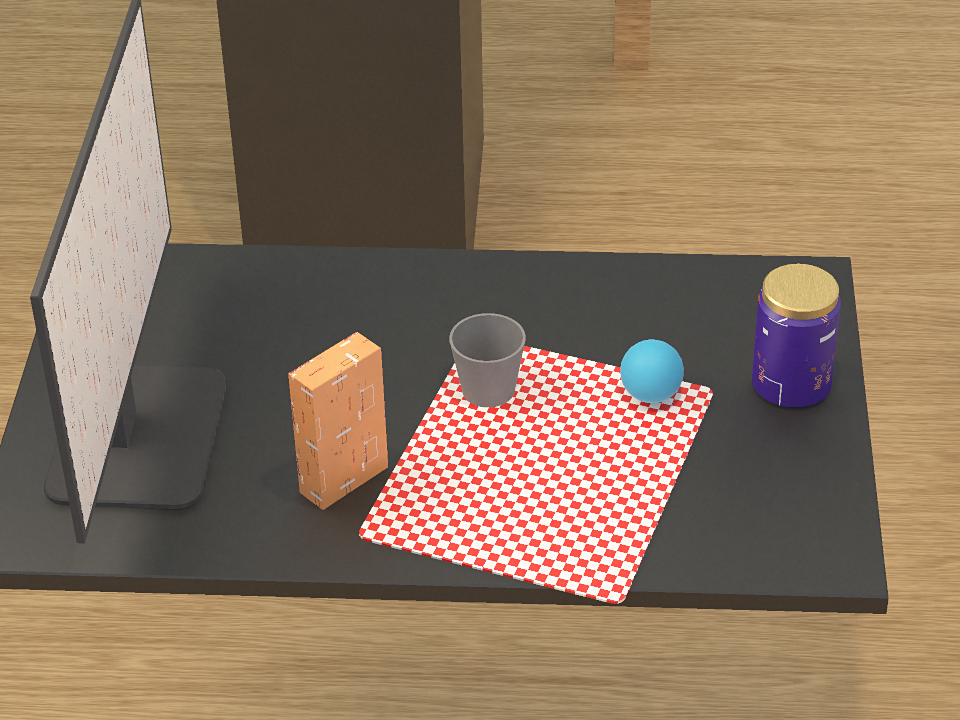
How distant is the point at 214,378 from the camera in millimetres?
2518

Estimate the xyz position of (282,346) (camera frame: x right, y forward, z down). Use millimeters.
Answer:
(-226, 2574, -15)

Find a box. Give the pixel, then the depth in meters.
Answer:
[339, 420], 2.316 meters

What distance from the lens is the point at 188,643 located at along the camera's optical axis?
3366 millimetres

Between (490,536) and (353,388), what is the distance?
0.210 meters

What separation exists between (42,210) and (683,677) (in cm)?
160.5

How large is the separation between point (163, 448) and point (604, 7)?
2474 millimetres

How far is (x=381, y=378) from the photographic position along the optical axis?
2.334m

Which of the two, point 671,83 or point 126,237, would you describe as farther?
point 671,83

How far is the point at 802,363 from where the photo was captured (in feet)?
7.973

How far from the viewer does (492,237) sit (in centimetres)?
410.2

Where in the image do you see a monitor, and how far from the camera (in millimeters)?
[110, 315], 2290 millimeters

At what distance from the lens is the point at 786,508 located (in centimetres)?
236.1

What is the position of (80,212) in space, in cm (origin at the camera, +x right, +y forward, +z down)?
(-38.1, 215.0, -14.1)

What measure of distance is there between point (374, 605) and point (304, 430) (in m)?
1.144

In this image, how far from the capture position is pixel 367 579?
90.33 inches

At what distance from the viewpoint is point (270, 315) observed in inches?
102.99

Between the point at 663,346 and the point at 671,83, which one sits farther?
the point at 671,83

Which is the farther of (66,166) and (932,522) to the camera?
(66,166)
